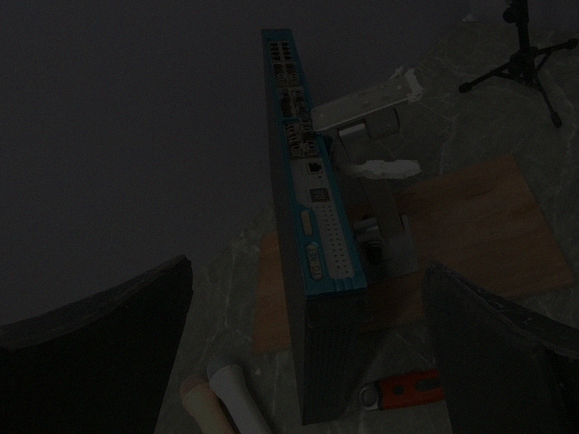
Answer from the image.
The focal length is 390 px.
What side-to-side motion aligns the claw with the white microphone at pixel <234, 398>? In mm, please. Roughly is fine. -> left by 113 millimetres
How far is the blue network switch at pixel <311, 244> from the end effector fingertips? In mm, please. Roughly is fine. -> roughly 138 millimetres
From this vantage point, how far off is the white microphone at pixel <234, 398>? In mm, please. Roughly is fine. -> roughly 521 millimetres
